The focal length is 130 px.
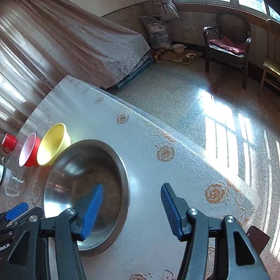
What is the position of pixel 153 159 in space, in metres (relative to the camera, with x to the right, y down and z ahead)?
(0.022, 0.029, 0.203)

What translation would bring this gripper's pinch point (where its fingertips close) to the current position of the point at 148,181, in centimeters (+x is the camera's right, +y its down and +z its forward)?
(2.1, 1.4, 6.1)

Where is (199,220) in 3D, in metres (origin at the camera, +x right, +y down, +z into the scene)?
(0.037, 0.047, 0.063)

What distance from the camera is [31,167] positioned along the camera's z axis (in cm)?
32.9

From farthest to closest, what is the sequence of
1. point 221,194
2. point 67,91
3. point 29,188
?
point 67,91
point 29,188
point 221,194

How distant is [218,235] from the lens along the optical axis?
0.059 meters

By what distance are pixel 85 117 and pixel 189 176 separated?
288 millimetres

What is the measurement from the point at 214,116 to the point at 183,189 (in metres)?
1.165

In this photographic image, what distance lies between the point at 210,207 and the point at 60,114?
491 millimetres

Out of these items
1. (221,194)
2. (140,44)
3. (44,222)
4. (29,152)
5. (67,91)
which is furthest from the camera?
(140,44)

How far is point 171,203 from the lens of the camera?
0.279ft

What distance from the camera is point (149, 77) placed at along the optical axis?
169.3 cm

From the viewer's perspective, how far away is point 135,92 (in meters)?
1.616

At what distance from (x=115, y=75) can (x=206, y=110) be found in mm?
1160

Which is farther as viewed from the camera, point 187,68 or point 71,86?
point 187,68

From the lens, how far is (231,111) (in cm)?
105.2

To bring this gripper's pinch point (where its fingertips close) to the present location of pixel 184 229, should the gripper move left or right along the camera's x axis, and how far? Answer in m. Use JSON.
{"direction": "right", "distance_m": 0.034}

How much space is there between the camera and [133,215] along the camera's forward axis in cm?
16.7

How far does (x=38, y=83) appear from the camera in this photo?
1.241m

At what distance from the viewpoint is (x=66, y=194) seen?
0.203m

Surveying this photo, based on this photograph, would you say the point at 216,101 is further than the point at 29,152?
Yes

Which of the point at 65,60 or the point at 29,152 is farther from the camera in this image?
the point at 65,60

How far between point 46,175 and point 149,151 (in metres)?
0.281

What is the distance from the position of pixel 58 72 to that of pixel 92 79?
0.494 metres

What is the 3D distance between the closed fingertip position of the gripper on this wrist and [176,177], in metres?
0.078

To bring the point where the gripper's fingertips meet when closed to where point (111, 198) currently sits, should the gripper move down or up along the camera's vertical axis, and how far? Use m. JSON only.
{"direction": "down", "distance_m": 0.044}

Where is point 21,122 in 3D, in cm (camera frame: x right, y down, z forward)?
(-163.0, -28.1, 128.4)
